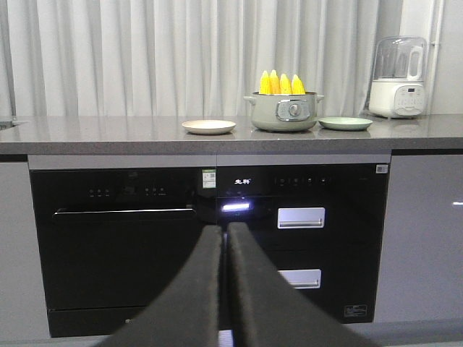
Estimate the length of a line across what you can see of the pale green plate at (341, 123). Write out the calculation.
Real size ≈ 17.7 cm
Edges: (319, 123), (370, 124)
Size in pixels = √((370 − 319)² + (124 − 123)²) = 51 px
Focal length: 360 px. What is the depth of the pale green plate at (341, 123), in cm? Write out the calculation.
Depth = focal length × real size / size in pixels = 360 × 17.7 / 51 = 124.9 cm
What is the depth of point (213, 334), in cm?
6.1
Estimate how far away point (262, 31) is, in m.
1.66
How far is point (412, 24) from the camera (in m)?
1.72
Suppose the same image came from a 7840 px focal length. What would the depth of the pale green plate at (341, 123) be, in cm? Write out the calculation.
Depth = focal length × real size / size in pixels = 7840 × 17.7 / 51 = 2720.9 cm
